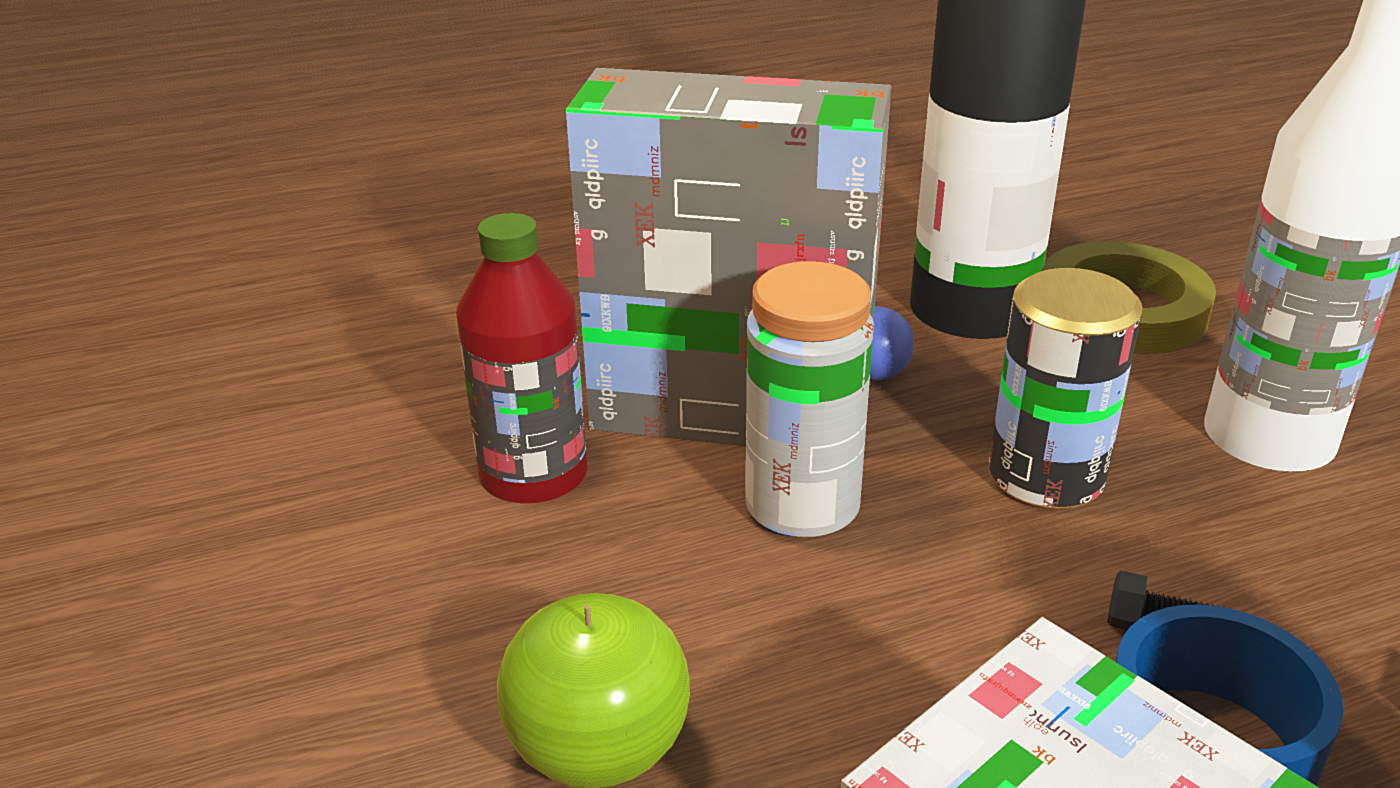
1. What distance is the jar at (x=807, y=397) from the camera at? Use metres.
Approximately 0.642 meters.
2. What distance is there between the can at (x=1063, y=386) and the box at (x=708, y=228)? Use metres.
Approximately 0.205 meters.
3. Report the depth value at the can at (x=1063, y=386). Use metres.
Approximately 0.670 meters.
4. Would pixel (x=964, y=58) be farther from the viewpoint than pixel (x=445, y=602)? Return a boolean.
True
5. Report the point-to-point distance between the jar at (x=807, y=397) and pixel (x=469, y=172). Use metres.
Approximately 0.558 meters.
